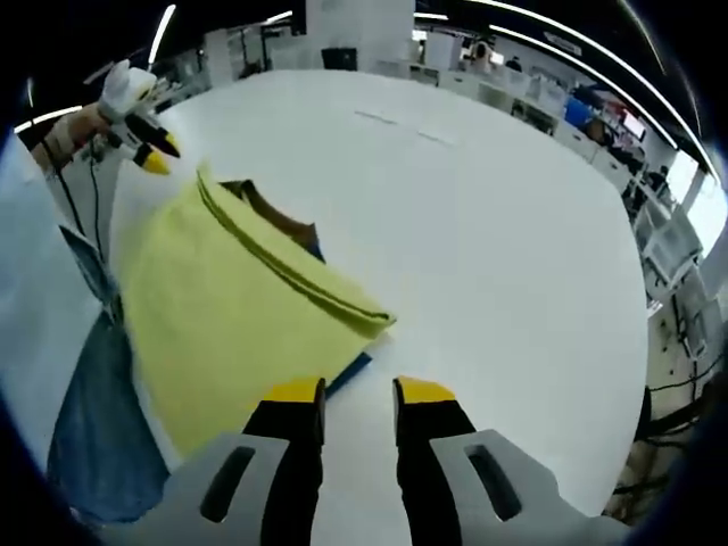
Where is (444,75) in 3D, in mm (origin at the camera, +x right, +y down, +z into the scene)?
(787, -1841, 1565)

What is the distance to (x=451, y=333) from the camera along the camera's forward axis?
0.172 m

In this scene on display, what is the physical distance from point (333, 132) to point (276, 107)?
1.026 ft

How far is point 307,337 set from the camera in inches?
6.28

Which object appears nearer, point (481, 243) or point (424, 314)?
point (424, 314)

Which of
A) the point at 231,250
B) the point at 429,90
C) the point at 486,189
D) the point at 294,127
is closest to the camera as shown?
the point at 231,250

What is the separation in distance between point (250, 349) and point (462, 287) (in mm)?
177

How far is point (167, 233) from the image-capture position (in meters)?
0.226

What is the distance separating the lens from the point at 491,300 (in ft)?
0.617

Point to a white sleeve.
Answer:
[34, 286]

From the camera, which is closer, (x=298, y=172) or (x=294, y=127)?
(x=298, y=172)

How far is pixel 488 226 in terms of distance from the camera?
0.802 ft

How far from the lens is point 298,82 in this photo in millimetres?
797

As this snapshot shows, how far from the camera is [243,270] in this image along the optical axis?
19.5cm

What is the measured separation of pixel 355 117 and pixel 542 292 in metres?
0.476

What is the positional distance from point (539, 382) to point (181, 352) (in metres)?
0.294

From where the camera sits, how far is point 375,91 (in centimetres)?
62.8

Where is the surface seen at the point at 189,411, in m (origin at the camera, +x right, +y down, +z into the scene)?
(-0.126, 0.102, 0.124)
